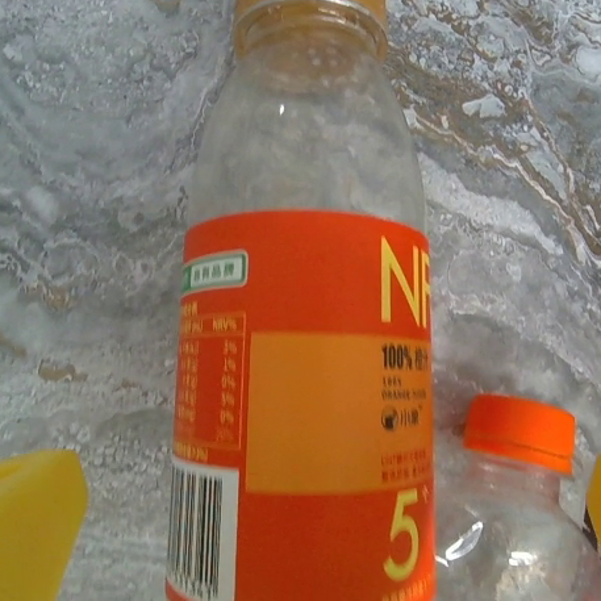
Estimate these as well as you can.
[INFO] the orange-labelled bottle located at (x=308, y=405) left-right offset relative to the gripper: 0.2 inches to the left
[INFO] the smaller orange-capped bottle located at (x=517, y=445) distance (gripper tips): 2.7 inches
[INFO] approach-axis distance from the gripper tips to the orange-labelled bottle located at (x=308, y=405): 0.2 inches
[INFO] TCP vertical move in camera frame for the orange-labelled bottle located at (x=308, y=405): Up
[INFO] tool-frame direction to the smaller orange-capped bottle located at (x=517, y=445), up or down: Down
